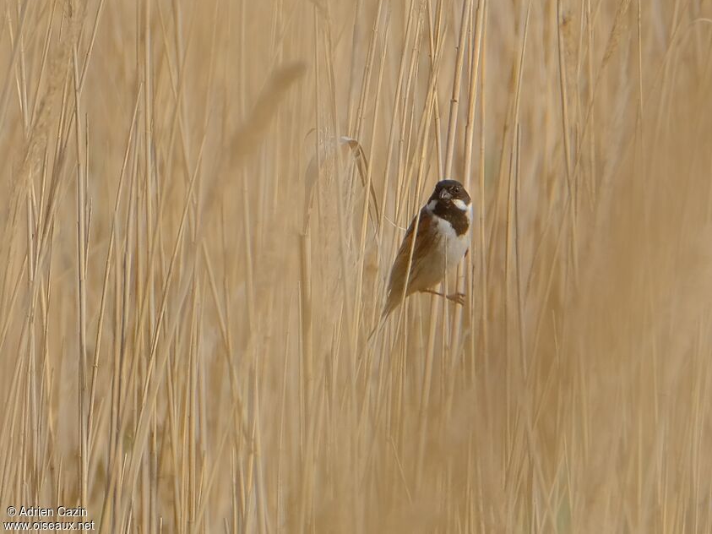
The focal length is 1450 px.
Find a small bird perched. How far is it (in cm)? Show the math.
Position in the image: (432, 245)
Opposite edges: (383, 318), (461, 184)
Apparent size = √((461 - 383)² + (318 - 184)²) = 155 px
True size ≈ 13.0 cm
Depth = focal length · true size / apparent size = 1450 · 13.0 / 155 = 121.6 cm
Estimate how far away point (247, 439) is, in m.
0.926
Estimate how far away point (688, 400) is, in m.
0.961
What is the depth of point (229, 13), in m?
0.995
